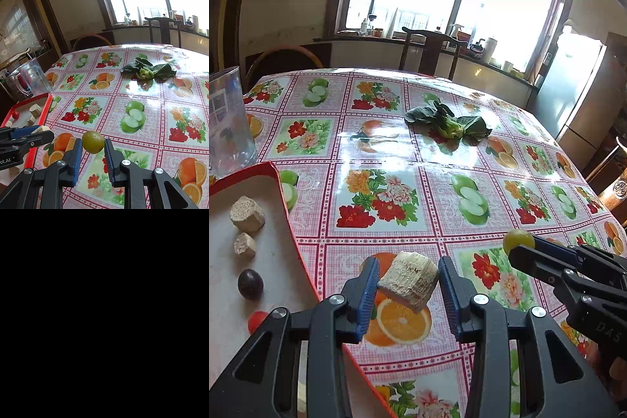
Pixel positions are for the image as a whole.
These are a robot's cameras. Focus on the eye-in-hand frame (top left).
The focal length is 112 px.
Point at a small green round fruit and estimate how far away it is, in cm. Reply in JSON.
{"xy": [93, 142], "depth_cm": 11.5}
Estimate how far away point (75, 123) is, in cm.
25.2
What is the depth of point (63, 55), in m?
0.535
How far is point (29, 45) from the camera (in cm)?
118.6
